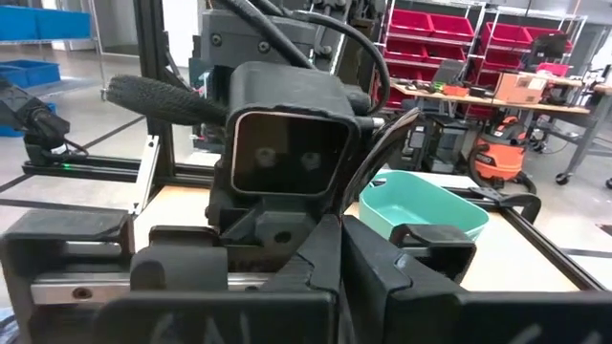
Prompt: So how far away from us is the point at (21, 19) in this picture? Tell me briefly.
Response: Roughly 2.73m.

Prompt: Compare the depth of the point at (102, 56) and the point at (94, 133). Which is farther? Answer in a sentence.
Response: That's the point at (102, 56).

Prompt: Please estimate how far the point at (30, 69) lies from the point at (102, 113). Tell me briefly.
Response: Straight line: 0.77m.

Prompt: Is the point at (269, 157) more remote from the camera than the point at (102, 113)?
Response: no

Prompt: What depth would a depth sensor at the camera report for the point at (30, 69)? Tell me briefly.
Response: 3.13m from the camera.

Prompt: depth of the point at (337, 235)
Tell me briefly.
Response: 0.09m or so.

